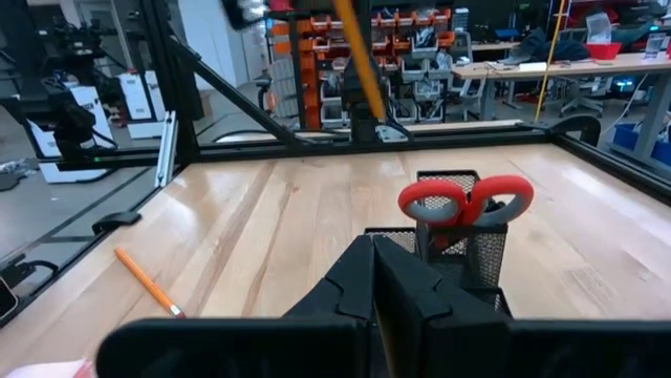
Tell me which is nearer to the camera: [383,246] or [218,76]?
[383,246]

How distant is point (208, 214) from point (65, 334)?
0.715ft

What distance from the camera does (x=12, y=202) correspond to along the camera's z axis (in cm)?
266.4

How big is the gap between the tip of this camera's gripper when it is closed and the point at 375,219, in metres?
0.337

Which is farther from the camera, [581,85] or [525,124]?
[581,85]

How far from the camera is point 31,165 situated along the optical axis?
10.933 ft

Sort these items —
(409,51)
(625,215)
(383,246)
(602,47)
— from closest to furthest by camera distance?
(383,246)
(625,215)
(409,51)
(602,47)

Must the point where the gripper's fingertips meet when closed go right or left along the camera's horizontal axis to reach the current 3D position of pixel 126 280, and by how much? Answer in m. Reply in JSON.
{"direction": "left", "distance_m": 0.238}

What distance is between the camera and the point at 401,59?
6.886 feet

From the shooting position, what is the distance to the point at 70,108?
2.171ft

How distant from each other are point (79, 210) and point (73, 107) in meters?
2.269

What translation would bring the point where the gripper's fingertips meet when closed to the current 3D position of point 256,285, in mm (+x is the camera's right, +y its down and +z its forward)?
(-92, 77, 232)

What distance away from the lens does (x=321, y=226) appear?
17.16 inches

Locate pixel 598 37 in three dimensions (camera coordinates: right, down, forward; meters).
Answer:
(1.846, -1.079, 2.367)

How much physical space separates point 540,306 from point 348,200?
0.276 metres

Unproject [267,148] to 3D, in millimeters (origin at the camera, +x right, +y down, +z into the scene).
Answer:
(-142, -84, 692)

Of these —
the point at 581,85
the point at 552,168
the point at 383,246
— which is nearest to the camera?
the point at 383,246

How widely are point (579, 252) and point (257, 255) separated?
348mm

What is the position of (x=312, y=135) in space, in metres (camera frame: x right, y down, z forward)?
(-0.056, -0.124, 0.781)

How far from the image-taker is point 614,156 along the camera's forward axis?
53.7 centimetres

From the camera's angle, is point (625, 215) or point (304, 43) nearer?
point (625, 215)

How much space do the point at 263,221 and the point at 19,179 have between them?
387.4 centimetres

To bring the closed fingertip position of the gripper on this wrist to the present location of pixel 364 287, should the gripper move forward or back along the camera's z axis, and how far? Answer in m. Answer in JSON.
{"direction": "back", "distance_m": 0.040}

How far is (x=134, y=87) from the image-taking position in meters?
3.520

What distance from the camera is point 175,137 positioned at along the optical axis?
0.637 metres

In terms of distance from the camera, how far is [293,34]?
2.399 meters

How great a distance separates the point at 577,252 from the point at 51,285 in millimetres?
564
